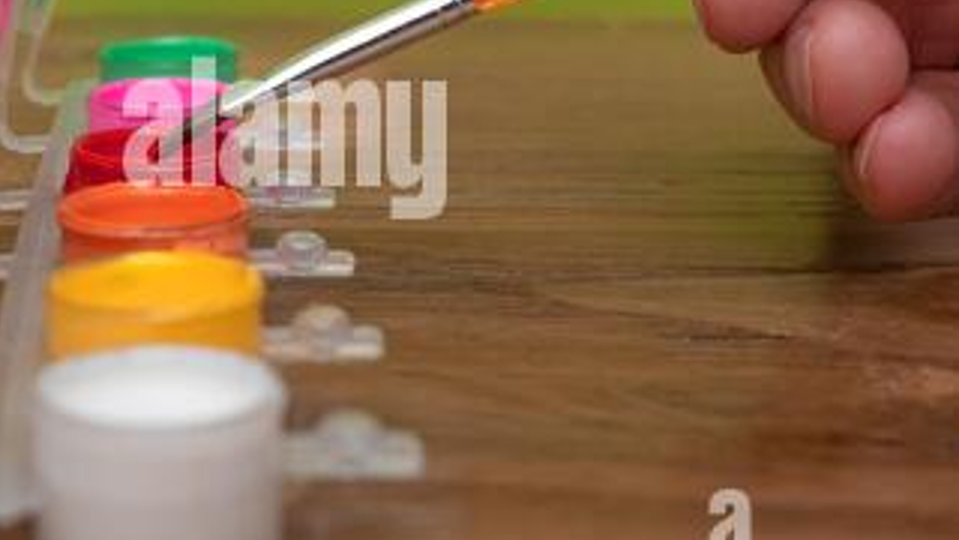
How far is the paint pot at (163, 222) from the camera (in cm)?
40.7
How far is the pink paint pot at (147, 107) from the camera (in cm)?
47.0
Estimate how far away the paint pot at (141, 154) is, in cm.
44.4
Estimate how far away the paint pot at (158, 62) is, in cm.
50.1
